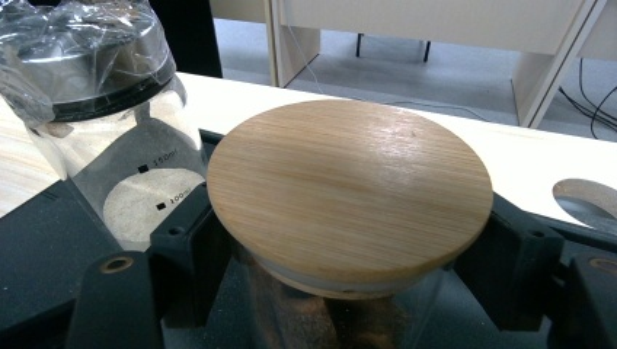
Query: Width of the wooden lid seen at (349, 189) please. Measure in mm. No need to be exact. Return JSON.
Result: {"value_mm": 51}
